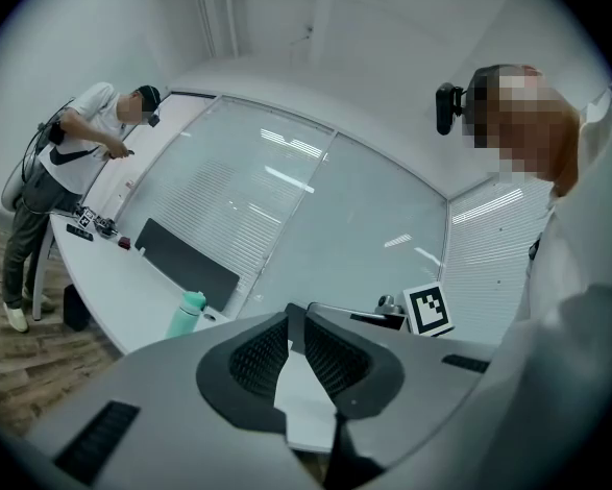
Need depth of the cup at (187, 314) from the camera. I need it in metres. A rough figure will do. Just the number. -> 0.31
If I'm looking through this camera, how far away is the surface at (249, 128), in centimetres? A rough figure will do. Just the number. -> 109
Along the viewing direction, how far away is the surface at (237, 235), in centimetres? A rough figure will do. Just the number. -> 93
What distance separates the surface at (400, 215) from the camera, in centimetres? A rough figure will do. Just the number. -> 113
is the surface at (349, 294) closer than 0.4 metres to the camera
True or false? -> false
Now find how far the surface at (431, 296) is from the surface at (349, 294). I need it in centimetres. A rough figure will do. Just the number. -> 83
